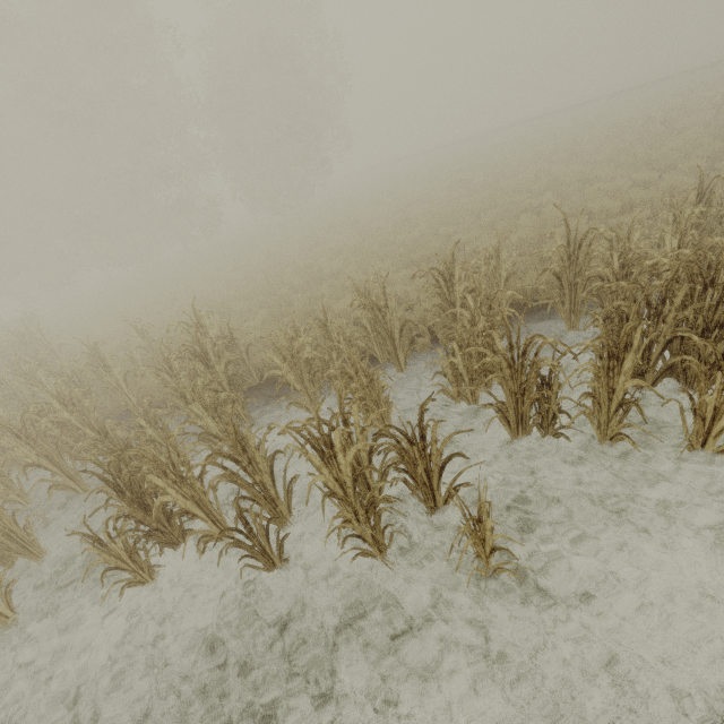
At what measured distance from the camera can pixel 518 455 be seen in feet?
15.1

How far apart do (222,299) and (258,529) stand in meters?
11.7

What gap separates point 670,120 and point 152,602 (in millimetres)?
22534

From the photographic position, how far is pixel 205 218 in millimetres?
25766

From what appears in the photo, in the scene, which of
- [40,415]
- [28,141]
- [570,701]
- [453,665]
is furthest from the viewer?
[28,141]

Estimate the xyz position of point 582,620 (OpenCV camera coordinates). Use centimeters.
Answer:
(190, 223, 312)

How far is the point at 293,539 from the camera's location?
4.52 meters

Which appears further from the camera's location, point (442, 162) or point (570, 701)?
point (442, 162)

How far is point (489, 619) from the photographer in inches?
130

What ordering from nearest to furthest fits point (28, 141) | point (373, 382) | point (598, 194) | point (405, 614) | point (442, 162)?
1. point (405, 614)
2. point (373, 382)
3. point (598, 194)
4. point (28, 141)
5. point (442, 162)

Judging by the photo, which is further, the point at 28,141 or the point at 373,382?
the point at 28,141

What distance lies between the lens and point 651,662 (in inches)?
111

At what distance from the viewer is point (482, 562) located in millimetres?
3477

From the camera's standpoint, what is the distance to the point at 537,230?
935cm

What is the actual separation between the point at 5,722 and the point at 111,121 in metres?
27.8

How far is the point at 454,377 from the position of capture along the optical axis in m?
5.13

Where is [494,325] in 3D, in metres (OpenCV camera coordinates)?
(1.75, -0.48, 4.77)

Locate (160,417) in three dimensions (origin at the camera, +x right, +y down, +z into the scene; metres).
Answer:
(-3.12, 0.87, 5.60)

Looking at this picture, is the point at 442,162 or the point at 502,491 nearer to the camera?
the point at 502,491

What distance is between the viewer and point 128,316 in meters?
16.5

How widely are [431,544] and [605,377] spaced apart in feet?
8.26
